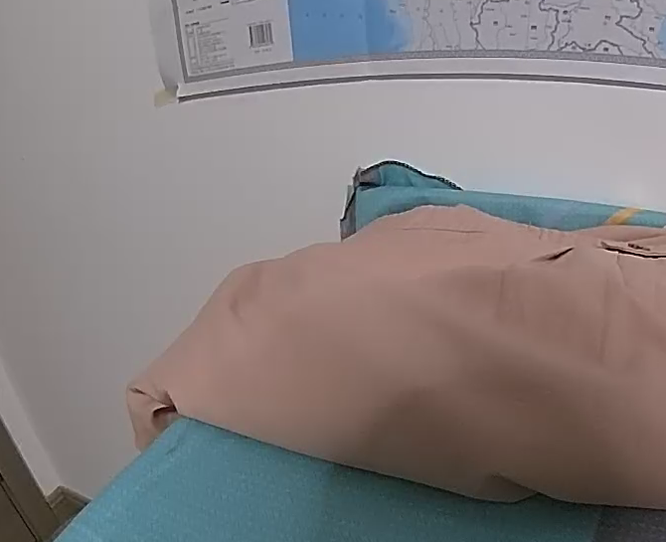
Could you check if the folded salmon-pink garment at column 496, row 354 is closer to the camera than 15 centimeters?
No

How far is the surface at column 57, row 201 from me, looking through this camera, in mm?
Approximately 714 millimeters

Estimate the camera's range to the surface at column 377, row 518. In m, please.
Approximately 0.23 meters

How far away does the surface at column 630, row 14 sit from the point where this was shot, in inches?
Approximately 13 inches

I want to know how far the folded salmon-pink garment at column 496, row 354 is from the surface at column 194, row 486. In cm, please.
Approximately 15 centimeters

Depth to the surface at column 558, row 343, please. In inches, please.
Approximately 9 inches

